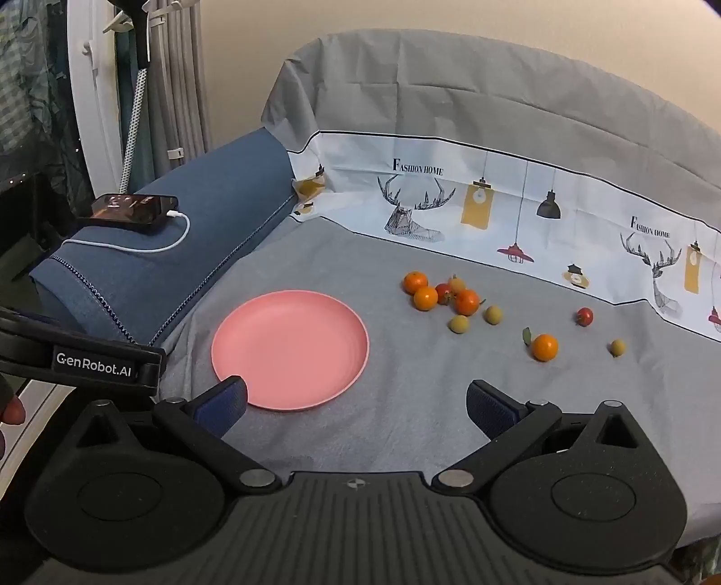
[request] Sweeping the small green fruit @ (618, 348) closer to the blue sofa armrest @ (180, 270): fingers go on which side of the small green fruit @ (618, 348), left or right, in the camera view?
1) right 2) left
[reply] 1
[request] To bring the phone @ (128, 210) into the middle of the view after focusing on the small green fruit @ (618, 348), should I tell the operator to pan left or right?
1) left 2) right
[reply] 1
[request] After the wrist spins the camera half a turn around its viewing axis, where would the red tomato @ (584, 316) be relative to the blue sofa armrest @ (180, 270): left or right?
1) left 2) right
[reply] 1
[request] Cropping away the half of the image without the red tomato @ (584, 316), which half would be kept, right or left?
1) right 2) left
[reply] 1
